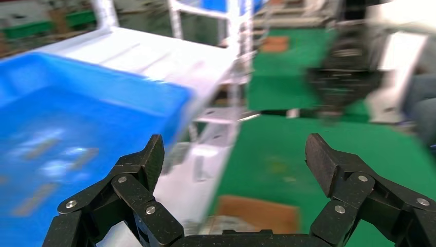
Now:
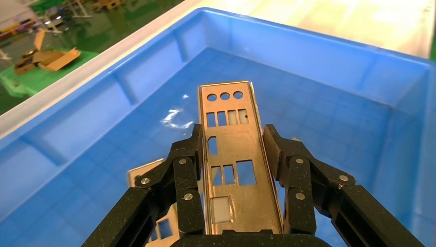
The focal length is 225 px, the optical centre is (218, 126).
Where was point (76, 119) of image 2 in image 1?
out of view
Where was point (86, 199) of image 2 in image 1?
out of view
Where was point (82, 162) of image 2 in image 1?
out of view
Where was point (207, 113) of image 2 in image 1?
out of view
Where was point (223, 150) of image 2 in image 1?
out of view
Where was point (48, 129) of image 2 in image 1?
out of view
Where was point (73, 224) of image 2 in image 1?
out of view
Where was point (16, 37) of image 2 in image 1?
out of view
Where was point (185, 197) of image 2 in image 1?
on the gripper
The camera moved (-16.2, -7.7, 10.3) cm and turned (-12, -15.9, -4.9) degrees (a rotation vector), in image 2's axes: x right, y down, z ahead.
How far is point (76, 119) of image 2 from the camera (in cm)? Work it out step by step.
In image 1: out of view, so can't triangulate
Depth by eye ≈ 29.1 cm
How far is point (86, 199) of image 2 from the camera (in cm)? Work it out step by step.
In image 1: out of view, so can't triangulate
Depth by eye ≈ 27.3 cm
